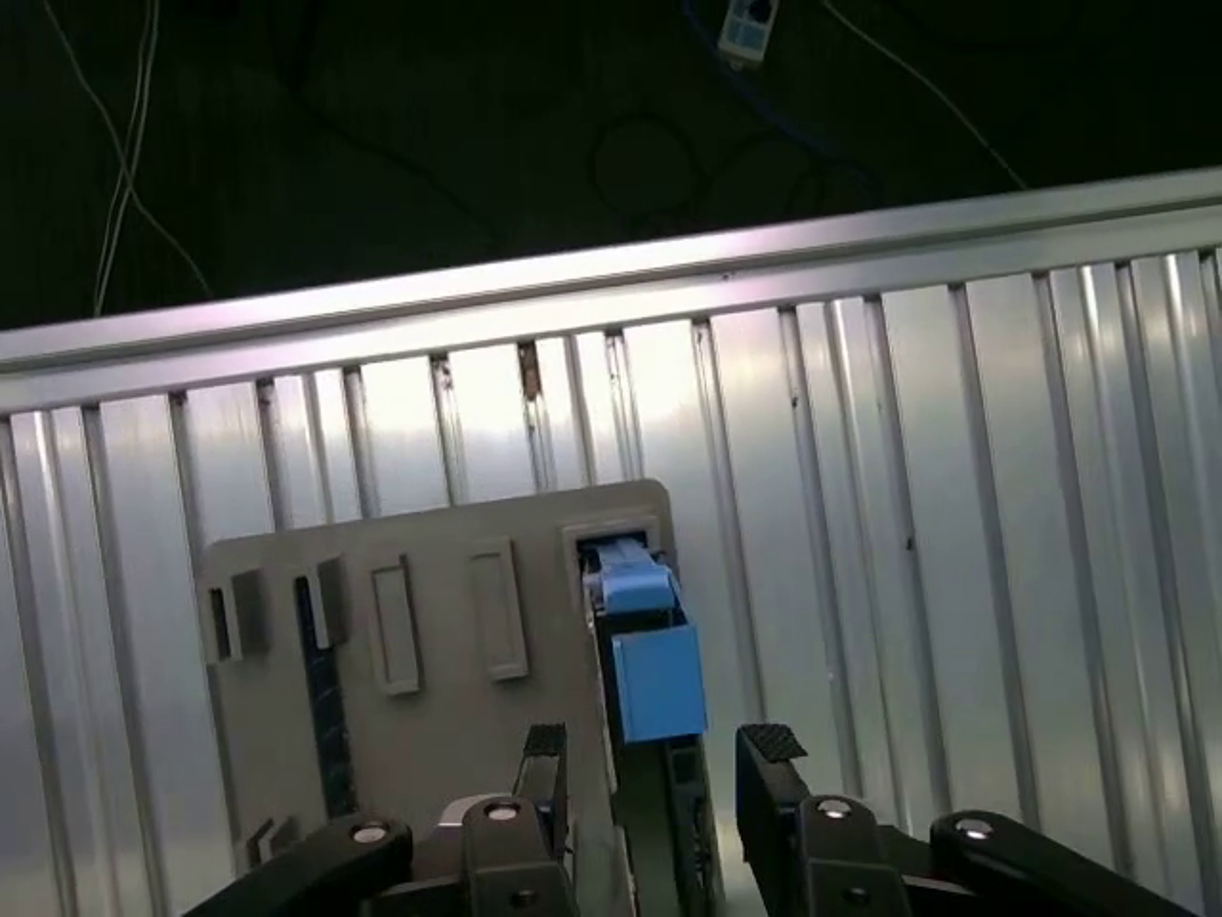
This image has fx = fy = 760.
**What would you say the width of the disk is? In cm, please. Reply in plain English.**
The disk: about 2.0 cm.

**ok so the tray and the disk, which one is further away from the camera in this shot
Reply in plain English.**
Farther: the tray

